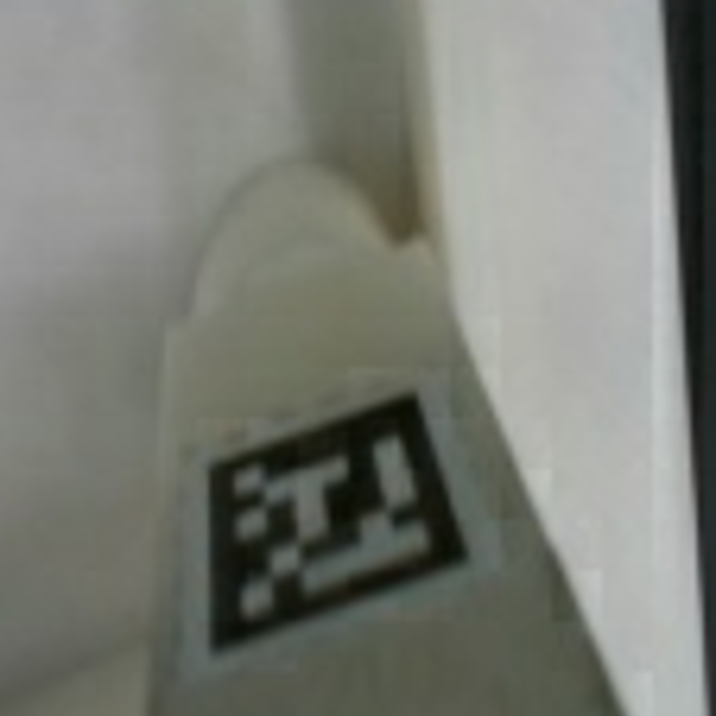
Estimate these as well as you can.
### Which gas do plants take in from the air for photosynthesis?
Carbon dioxide

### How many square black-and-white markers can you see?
There is one square marker.

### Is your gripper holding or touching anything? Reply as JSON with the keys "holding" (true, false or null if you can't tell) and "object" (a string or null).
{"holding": null, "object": null}

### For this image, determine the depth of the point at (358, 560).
0.08 m from the camera.

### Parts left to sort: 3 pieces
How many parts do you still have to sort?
3 pieces

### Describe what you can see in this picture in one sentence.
A blurry close-up shows a pale, tapering piece with a rounded top and a square black-and-white marker on it, set against whitish surfaces with a dark strip at the right edge.

